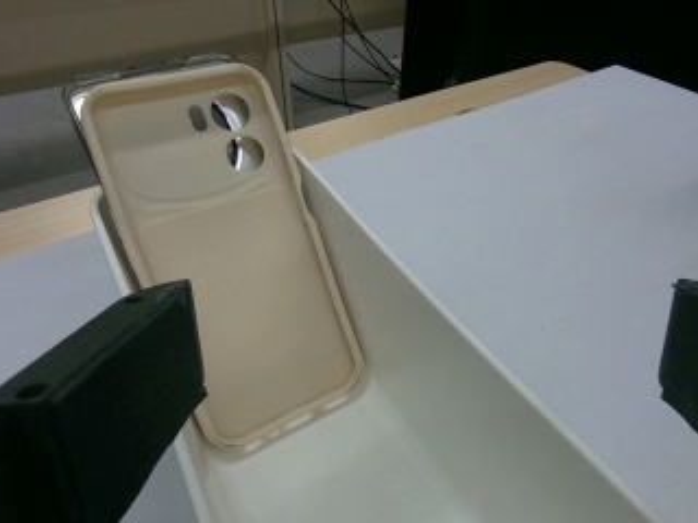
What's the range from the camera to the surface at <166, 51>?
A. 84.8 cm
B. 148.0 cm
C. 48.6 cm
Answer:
B
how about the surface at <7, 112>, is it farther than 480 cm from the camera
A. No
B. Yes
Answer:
A
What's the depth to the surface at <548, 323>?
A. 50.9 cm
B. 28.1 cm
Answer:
B
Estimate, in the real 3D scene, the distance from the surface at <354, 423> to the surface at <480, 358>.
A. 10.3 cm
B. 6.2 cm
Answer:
A
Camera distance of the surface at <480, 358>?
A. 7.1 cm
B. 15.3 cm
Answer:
B
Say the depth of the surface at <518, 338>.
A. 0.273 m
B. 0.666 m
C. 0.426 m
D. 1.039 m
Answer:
A
